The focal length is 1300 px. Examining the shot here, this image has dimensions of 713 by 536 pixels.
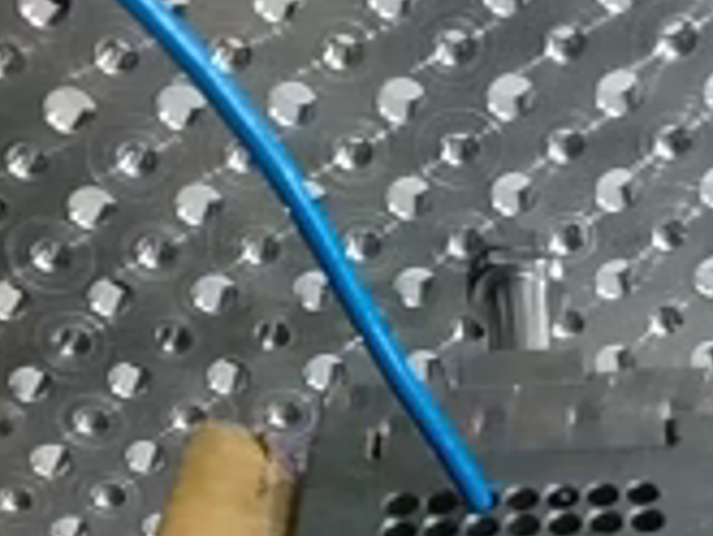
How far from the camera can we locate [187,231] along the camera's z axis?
25.5cm

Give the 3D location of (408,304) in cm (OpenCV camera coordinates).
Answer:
(1.0, 0.7, 26.0)

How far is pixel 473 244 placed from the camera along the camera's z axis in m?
0.252

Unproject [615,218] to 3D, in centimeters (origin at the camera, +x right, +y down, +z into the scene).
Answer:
(5.0, -1.0, 24.6)

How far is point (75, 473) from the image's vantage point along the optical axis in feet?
0.942

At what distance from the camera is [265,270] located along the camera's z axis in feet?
0.848

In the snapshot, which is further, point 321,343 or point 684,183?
point 321,343

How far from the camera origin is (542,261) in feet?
0.815

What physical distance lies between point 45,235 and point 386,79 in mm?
73

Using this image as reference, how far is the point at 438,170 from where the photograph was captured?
0.802ft

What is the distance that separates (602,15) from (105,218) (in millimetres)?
101

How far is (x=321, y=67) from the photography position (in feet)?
0.774

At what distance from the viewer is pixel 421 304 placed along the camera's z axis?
0.260m

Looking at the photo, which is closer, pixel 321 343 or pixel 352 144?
pixel 352 144

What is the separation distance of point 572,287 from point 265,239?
0.200 ft

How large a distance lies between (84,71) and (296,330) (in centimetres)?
6.5

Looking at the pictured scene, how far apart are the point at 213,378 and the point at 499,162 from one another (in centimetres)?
7.7

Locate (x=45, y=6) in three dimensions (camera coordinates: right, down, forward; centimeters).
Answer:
(-5.3, -4.5, 23.5)

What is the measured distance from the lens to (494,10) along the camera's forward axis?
22.8 centimetres

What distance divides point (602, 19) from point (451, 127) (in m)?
0.034
